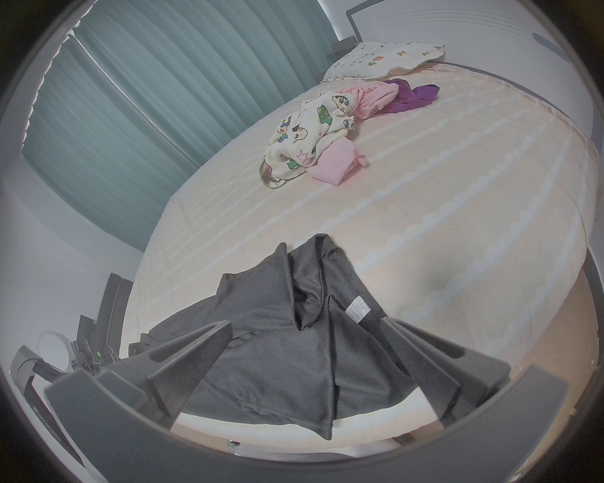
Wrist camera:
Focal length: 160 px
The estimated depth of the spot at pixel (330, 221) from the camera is 23.5 cm.
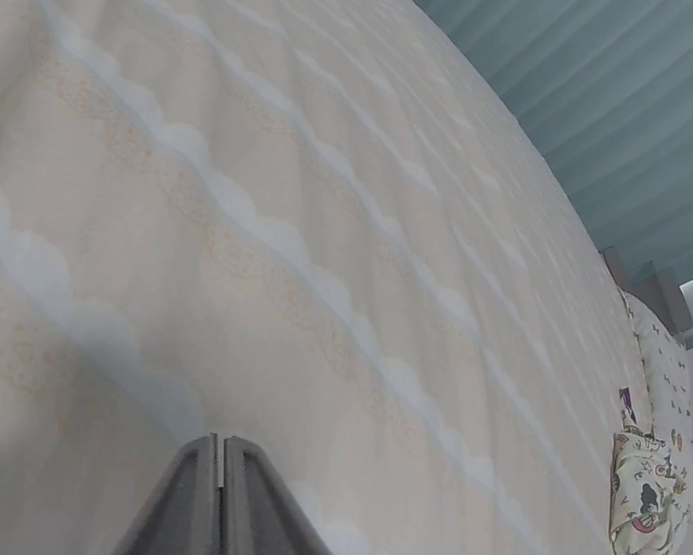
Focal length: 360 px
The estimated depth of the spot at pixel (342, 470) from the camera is 13.2 cm.
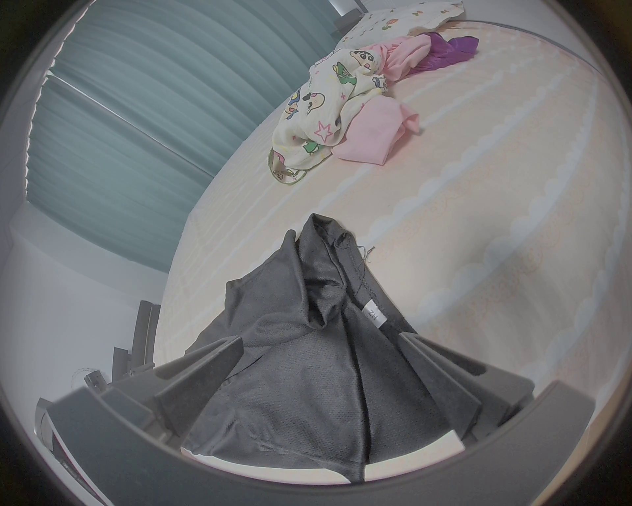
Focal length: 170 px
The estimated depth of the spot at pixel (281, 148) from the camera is 21.6 cm.
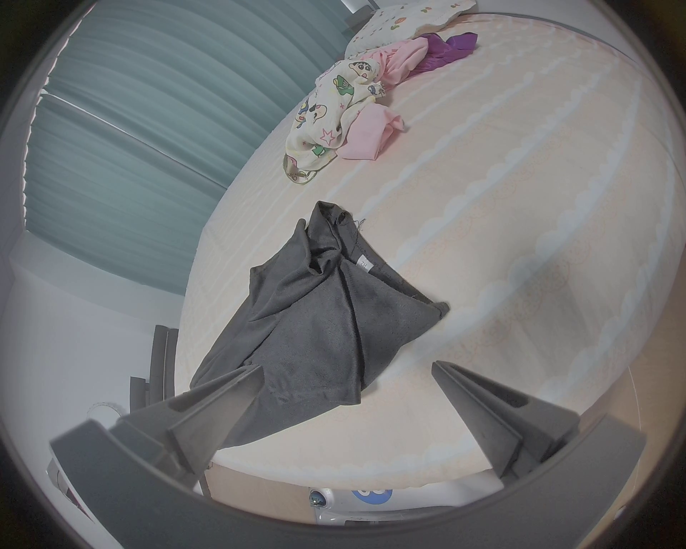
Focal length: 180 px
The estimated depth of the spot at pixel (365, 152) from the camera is 22.6 cm.
